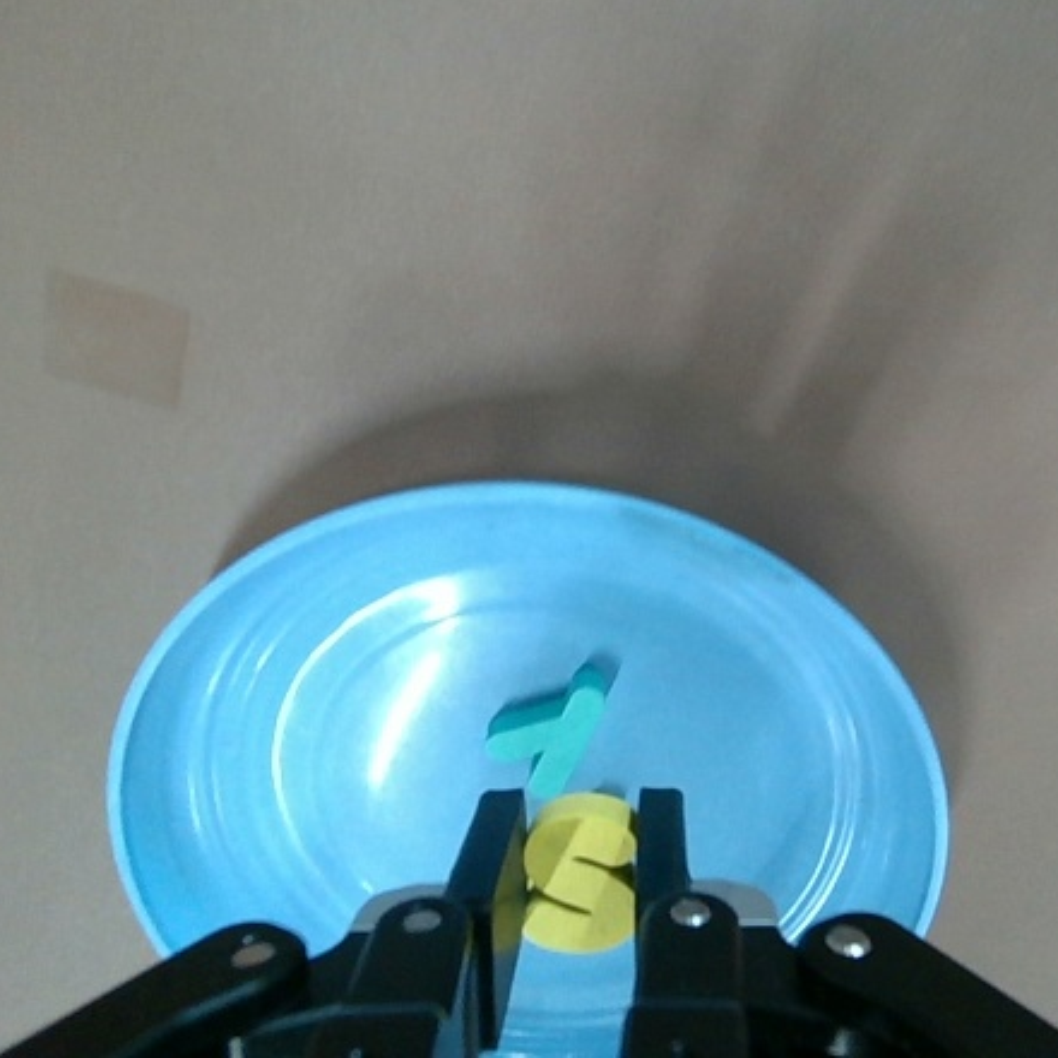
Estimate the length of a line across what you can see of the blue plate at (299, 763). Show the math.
Actual span ≈ 17.7 cm
Opposite edges: (118, 725), (914, 701)
Span in pixels = √((914 - 118)² + (725 - 701)²) = 796 px
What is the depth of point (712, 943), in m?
0.112
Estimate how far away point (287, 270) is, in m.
0.194
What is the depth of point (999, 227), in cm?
18.9
